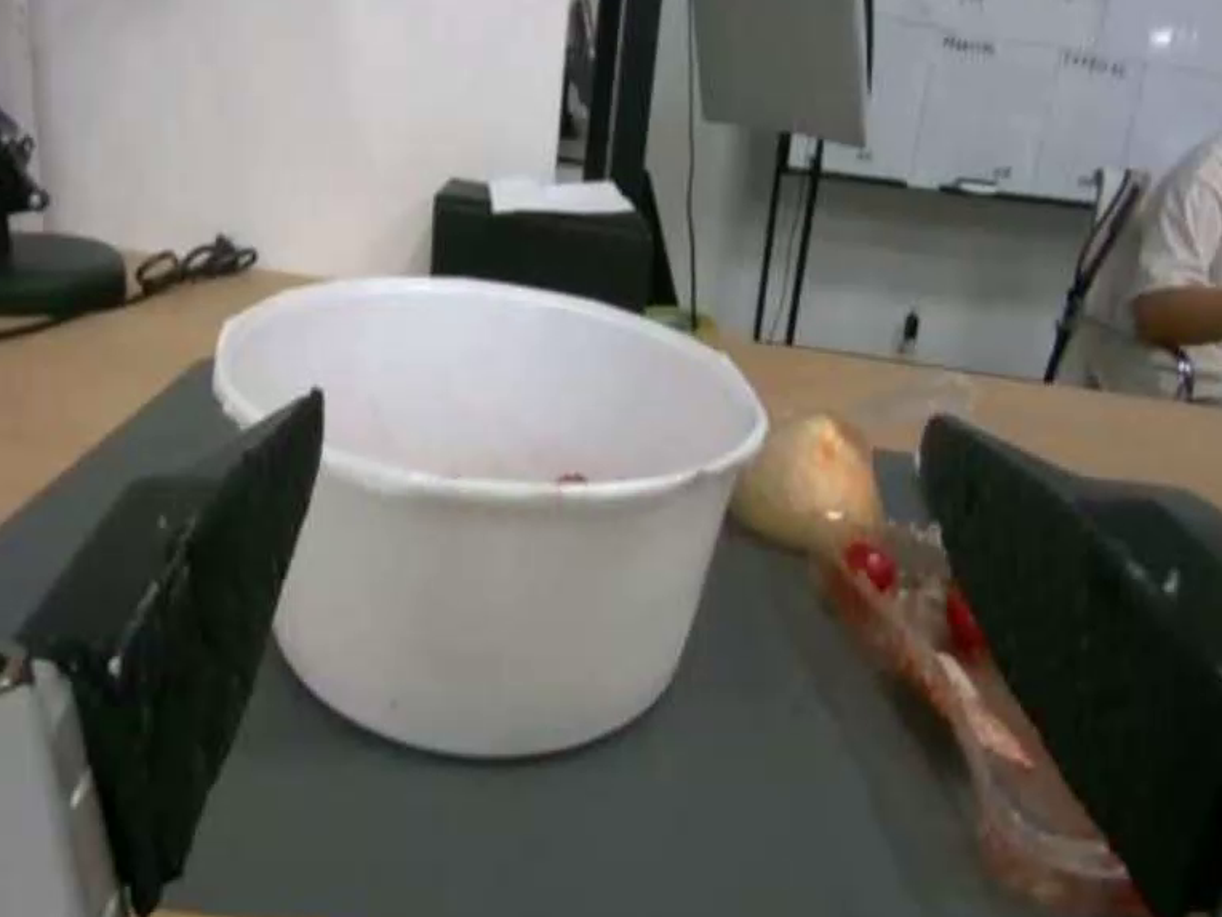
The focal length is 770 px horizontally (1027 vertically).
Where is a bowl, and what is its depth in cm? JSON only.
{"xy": [496, 503], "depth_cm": 22.0}
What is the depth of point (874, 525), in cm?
40.7
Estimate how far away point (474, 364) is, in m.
0.415
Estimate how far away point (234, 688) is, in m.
0.096
